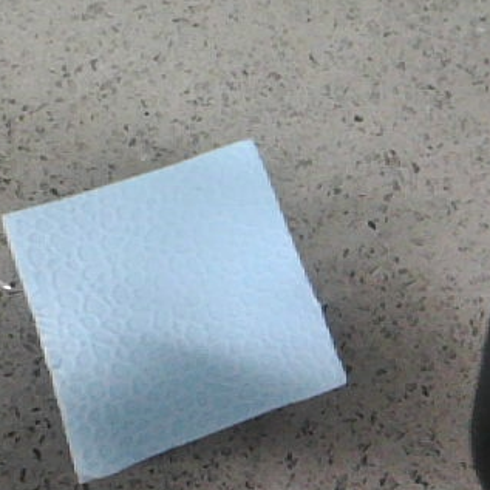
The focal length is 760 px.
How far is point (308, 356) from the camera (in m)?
0.164
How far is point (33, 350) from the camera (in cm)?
21.4
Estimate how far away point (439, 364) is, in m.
0.230
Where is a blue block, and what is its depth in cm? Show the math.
Location: (183, 328)
Edges: (43, 349), (301, 269)
Apparent size = sqrt((301 - 43)^2 + (349 - 269)^2) = 270 px
Physical size: about 5.8 cm
Distance from the camera = focal length * physical size / apparent size = 760 * 5.8 / 270 = 16.3 cm
